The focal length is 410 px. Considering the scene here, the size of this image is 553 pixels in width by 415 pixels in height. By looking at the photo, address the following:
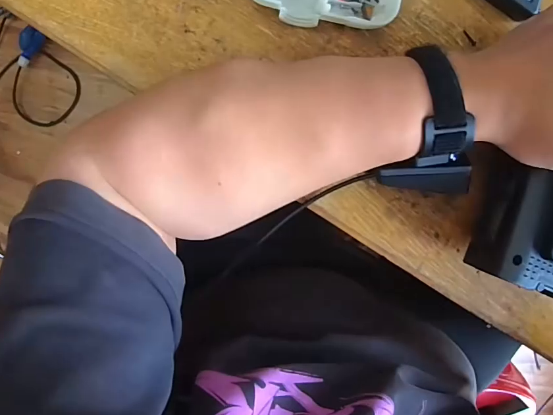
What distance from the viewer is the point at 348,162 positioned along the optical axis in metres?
0.24

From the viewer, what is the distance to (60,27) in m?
0.28

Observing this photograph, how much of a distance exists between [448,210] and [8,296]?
0.32m

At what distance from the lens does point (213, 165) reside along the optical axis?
226mm

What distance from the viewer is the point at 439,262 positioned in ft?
1.07

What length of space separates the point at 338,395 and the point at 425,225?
0.505 feet

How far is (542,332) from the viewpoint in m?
0.34

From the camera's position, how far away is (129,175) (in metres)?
0.23

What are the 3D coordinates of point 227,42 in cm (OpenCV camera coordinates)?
(-3.8, -12.7, 29.4)

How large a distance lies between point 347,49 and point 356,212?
0.13m

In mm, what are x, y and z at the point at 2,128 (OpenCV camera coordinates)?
(-804, -214, 975)

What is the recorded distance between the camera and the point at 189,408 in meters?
0.23

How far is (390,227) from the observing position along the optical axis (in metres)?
0.32

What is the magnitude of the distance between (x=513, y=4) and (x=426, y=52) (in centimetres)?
14.7

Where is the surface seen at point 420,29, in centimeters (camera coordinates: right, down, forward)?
(12.1, -14.5, 29.8)

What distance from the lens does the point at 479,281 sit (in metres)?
0.33
